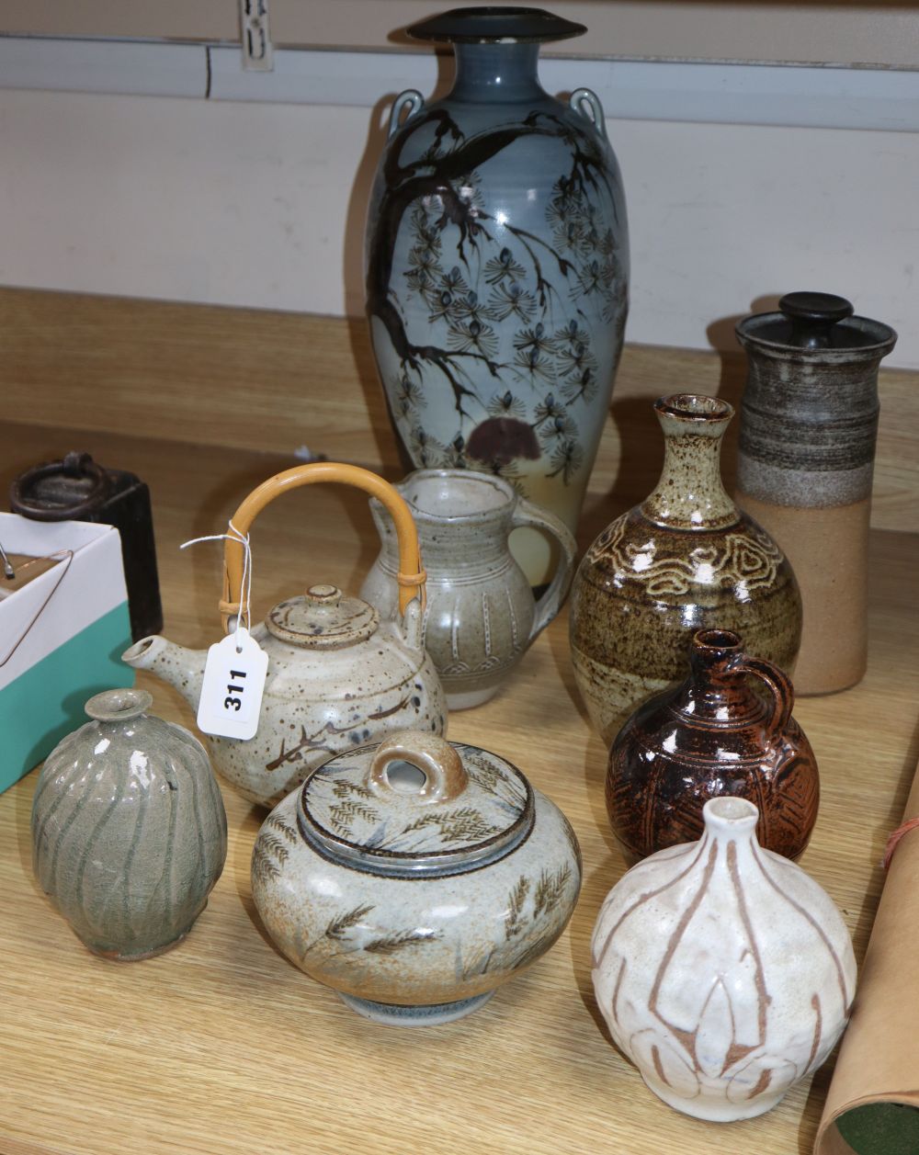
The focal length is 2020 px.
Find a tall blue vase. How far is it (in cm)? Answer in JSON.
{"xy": [500, 266], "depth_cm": 136.9}
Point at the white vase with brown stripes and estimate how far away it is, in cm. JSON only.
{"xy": [721, 969], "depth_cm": 93.7}
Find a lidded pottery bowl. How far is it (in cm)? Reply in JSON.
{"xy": [415, 877], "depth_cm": 99.0}
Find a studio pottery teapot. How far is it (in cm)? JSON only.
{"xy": [316, 656], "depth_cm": 114.0}
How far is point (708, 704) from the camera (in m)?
1.07
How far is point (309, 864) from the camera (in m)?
1.01
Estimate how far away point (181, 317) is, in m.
1.81
